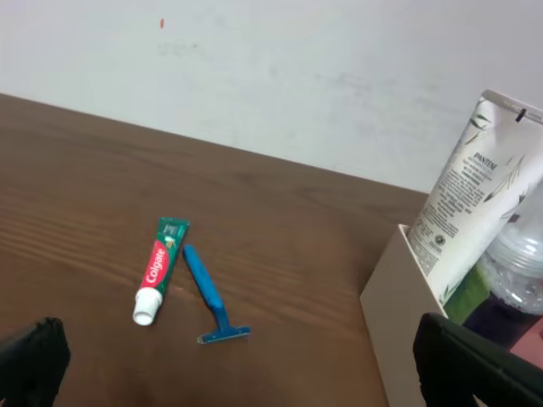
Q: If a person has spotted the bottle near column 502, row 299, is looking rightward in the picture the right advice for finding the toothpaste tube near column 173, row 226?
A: no
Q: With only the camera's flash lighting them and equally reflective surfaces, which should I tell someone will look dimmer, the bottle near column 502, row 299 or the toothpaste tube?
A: the toothpaste tube
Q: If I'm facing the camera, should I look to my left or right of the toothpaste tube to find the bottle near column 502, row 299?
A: left
